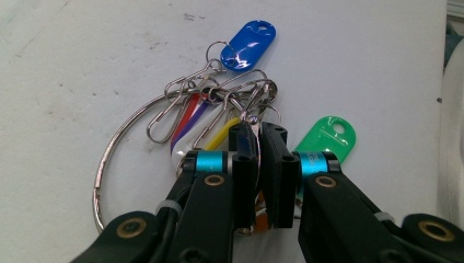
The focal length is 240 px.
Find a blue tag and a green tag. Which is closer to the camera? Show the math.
Blue tag: at (244, 52), depth ≈ 14.2 cm
Green tag: at (331, 137), depth ≈ 12.1 cm
Depths: 12.1 < 14.2
Closer: green tag
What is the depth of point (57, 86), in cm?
15.1
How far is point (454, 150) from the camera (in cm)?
11.9
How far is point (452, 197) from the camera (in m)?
0.111
